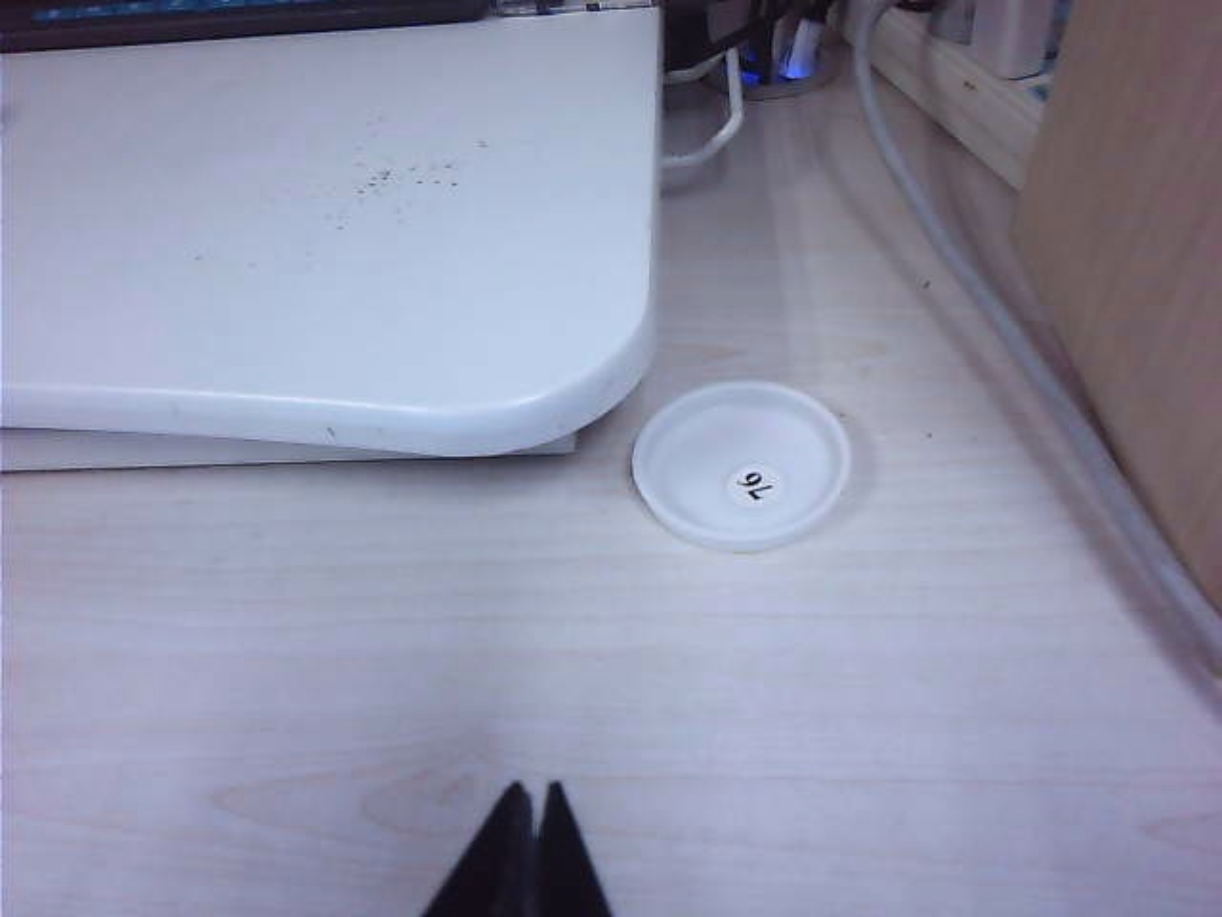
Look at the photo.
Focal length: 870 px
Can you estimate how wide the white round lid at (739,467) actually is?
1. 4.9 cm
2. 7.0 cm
2
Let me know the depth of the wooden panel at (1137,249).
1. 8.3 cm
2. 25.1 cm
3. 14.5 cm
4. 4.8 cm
2
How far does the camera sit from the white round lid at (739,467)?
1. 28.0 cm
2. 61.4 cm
1
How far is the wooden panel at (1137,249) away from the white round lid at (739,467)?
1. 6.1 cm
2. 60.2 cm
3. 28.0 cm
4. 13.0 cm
4
